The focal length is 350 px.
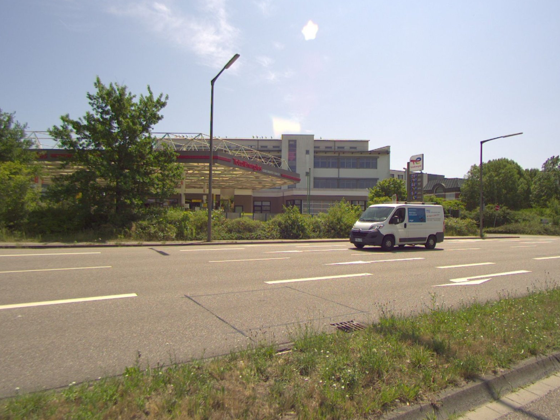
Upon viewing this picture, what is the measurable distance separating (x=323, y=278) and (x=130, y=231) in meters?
14.5

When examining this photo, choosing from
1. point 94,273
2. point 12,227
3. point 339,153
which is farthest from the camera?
point 339,153

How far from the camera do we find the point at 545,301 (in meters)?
5.58

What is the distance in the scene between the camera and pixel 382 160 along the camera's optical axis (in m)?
68.3

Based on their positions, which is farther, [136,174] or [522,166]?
[522,166]

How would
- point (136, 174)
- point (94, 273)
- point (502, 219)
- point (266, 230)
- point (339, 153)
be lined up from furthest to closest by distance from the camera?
point (339, 153)
point (502, 219)
point (266, 230)
point (136, 174)
point (94, 273)

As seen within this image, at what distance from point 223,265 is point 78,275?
3458mm

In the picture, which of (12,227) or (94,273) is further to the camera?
(12,227)

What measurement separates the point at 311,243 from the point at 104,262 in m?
10.5

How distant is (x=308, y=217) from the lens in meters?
25.8

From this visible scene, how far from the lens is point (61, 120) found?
21192 millimetres

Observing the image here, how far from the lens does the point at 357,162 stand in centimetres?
6826

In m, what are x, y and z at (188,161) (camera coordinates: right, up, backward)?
(-7.01, 3.62, -27.04)

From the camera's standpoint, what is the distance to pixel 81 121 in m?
21.2

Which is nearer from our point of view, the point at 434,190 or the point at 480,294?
the point at 480,294

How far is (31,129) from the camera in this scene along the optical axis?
2708cm

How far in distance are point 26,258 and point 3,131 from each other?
16143mm

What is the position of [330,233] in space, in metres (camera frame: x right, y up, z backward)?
(3.63, -1.62, -25.27)

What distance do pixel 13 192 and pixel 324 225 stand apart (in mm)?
18701

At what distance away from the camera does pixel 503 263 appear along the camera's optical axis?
1133 cm

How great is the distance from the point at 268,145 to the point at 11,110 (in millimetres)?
53766

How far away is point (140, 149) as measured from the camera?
2134cm

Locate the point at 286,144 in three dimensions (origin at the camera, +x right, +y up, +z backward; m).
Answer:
(1.19, 11.91, -67.05)
